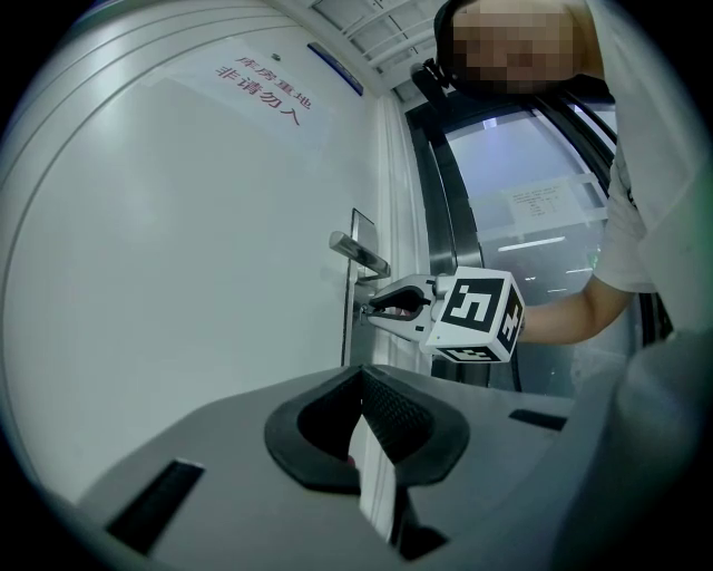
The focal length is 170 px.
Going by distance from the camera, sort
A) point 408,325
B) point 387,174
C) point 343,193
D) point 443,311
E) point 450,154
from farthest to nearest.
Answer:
1. point 450,154
2. point 387,174
3. point 343,193
4. point 408,325
5. point 443,311

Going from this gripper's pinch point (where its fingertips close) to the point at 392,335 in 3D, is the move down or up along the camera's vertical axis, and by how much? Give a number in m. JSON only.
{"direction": "down", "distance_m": 0.048}

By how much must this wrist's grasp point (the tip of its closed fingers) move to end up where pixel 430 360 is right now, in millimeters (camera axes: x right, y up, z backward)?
(224, -192, -378)

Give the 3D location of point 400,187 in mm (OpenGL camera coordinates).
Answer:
(120, 274, -434)

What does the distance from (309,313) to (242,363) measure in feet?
0.328

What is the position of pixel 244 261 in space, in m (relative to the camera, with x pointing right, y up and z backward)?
(-0.122, 0.024, -0.160)

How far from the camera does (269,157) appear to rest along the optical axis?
7.34 inches

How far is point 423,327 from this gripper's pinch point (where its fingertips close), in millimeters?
111

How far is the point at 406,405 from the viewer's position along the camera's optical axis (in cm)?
7.0

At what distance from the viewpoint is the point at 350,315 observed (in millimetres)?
272

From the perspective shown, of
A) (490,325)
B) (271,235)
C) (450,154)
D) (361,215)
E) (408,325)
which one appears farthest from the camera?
(450,154)

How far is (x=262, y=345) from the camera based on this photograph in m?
0.164

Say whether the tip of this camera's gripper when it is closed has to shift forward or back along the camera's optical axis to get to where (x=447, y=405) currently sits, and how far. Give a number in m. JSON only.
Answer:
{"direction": "back", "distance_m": 0.049}

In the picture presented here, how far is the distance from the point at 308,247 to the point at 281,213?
0.058 meters

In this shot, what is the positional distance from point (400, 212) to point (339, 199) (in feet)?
0.616

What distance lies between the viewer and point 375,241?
355 millimetres

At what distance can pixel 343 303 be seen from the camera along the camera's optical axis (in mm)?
269

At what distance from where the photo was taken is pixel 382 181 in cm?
41.5

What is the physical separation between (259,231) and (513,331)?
11.18 inches

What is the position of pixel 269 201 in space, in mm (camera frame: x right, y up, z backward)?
(-113, 105, -187)

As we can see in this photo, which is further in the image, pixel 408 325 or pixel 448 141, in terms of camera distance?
pixel 448 141

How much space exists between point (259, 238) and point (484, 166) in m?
1.023

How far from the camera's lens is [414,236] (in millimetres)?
426

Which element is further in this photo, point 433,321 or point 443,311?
point 433,321

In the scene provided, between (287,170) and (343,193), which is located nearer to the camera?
(287,170)

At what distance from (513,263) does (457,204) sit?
0.362m

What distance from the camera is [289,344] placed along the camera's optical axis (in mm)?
189
